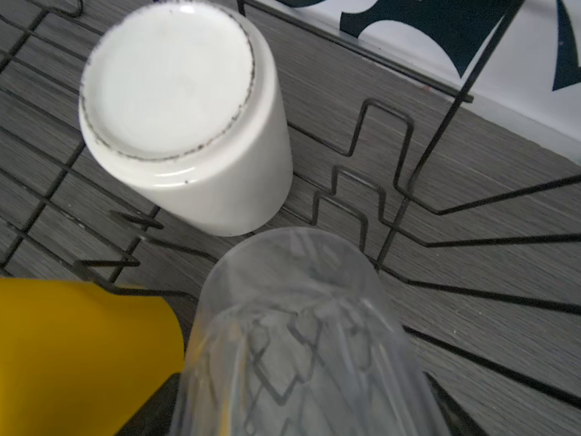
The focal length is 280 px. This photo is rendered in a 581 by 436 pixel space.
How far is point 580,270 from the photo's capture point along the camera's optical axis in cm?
17.8

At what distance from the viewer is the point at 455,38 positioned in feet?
0.711

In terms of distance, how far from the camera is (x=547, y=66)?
19.8cm

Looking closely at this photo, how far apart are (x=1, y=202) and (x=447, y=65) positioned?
369mm

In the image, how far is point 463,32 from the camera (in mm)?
211

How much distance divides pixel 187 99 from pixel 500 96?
248 mm

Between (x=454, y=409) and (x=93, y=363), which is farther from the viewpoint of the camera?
(x=93, y=363)

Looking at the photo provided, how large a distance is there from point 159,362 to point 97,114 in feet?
0.364

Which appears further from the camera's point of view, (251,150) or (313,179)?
(313,179)

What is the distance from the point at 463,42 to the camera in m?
0.216

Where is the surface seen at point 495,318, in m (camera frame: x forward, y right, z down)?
(0.175, 0.136, 0.062)

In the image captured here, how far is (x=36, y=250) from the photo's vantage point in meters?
0.206

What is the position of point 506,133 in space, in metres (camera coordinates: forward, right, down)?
(0.210, 0.169, -0.061)

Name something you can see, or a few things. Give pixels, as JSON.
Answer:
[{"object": "clear glass", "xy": [305, 343]}]

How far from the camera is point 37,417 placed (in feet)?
0.272

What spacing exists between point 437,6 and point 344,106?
3.70 inches

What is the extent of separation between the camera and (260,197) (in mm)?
142

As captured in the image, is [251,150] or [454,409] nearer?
[454,409]
